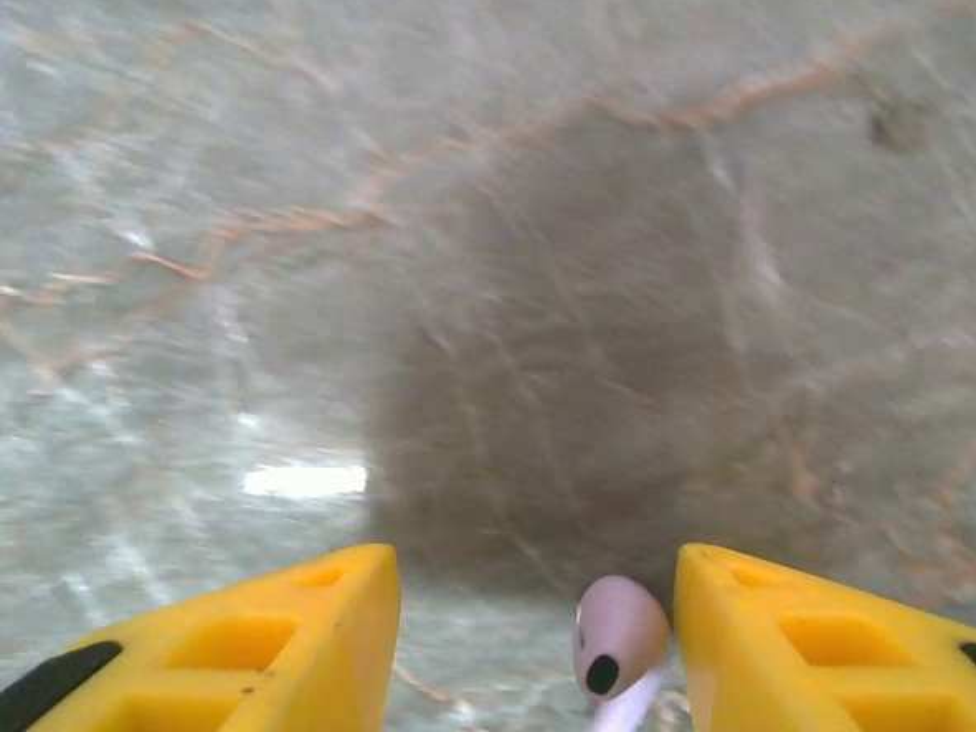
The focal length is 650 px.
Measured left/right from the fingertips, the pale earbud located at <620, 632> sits 0.012 metres to the right.
